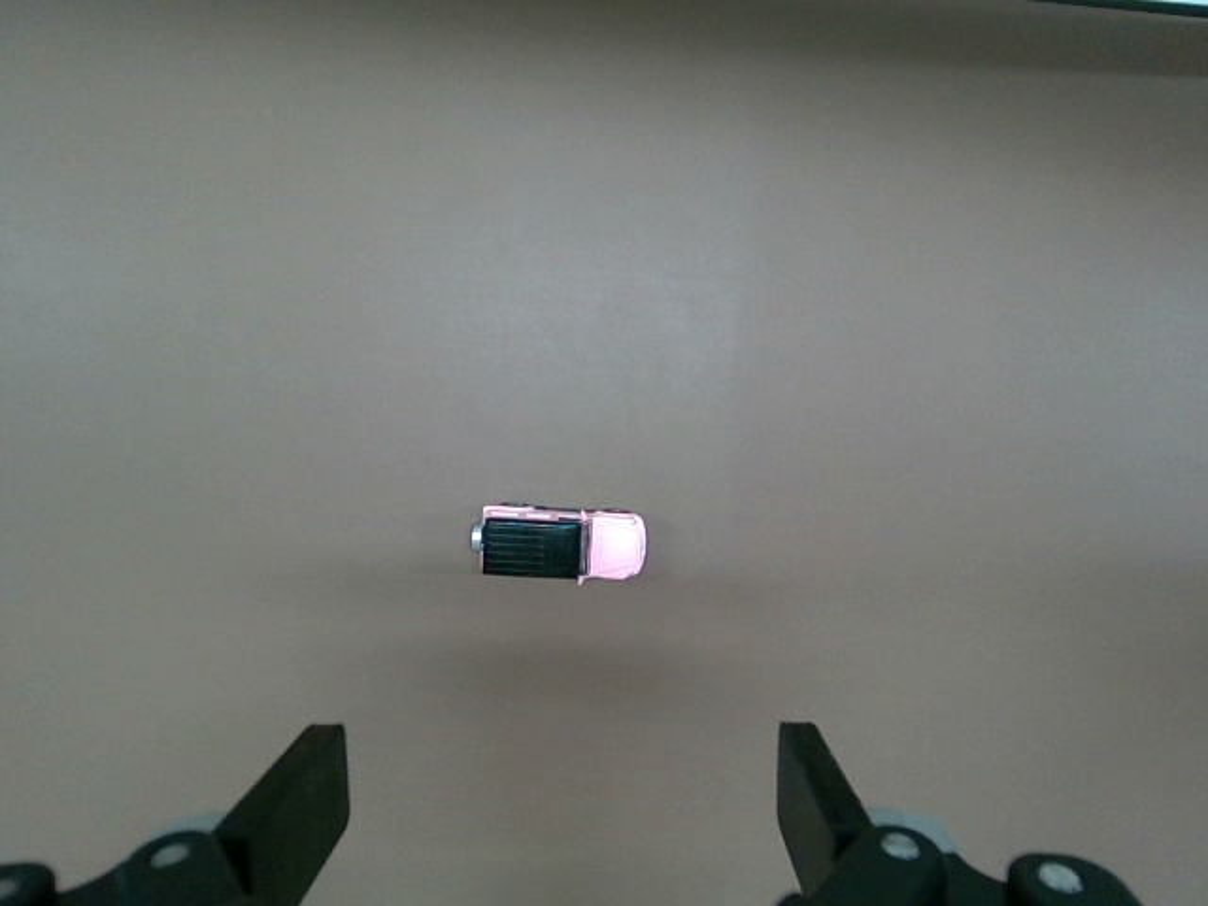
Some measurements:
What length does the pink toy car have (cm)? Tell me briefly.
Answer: I'd say 13.0 centimeters.
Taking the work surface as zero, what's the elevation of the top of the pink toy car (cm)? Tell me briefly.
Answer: It reaches 4.1 centimeters.
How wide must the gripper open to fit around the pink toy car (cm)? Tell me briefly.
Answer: Probably around 5.1 centimeters.
